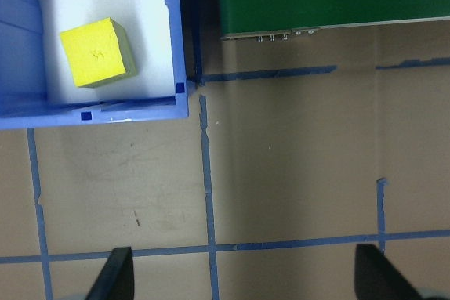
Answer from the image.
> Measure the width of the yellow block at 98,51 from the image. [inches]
2.8 in
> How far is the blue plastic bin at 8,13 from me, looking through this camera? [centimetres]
38.9 cm
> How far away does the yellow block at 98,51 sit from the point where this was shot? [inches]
16.0 in
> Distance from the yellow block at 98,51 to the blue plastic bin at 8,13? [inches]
3.9 in
